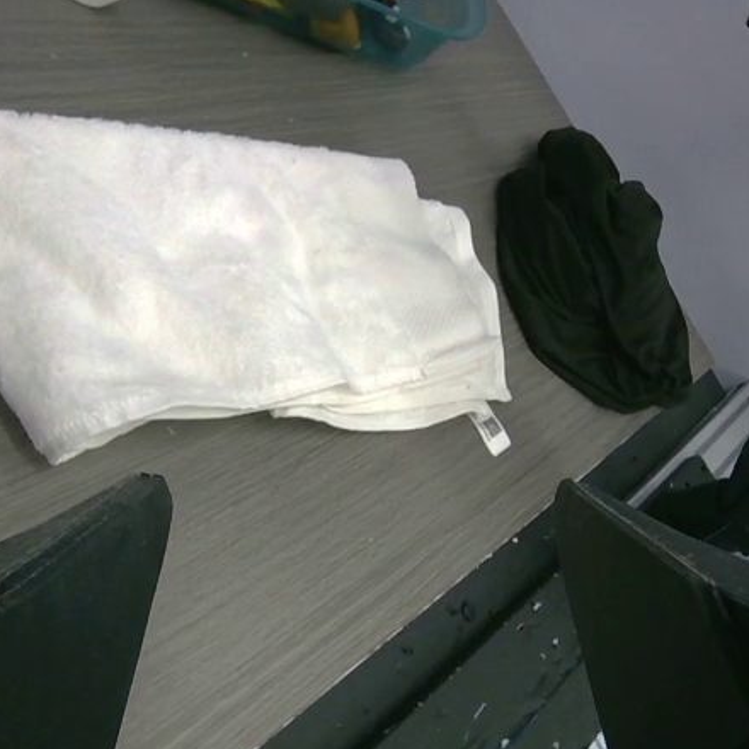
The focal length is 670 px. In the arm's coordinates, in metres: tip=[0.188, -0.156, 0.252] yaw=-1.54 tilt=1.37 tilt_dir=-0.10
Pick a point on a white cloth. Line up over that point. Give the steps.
White cloth: pixel (188, 283)
Going straight down, the gripper lands at: (115, 623)
Offset right in the picture ≈ 0.003 m
Offset up in the picture ≈ 0.183 m
Picture right, in the arm's axes = (cos(yaw), sin(yaw)) = (cos(-1.54), sin(-1.54)) = (0.031, -1.000)
Picture up, in the arm's axes = (-sin(yaw), cos(yaw)) = (1.000, 0.031)
Move = offset right * picture right + offset up * picture up = 0.003 * (0.031, -1.000) + 0.183 * (1.000, 0.031) = (0.183, 0.003) m
Goal = tip + move = (0.188, -0.156) + (0.183, 0.003) = (0.371, -0.153) m
Distance to move = sqrt(0.183^2 + 0.003^2) = 0.183 m
Lined up already (within 0.02 m)? 0.183 >= 0.02, so no
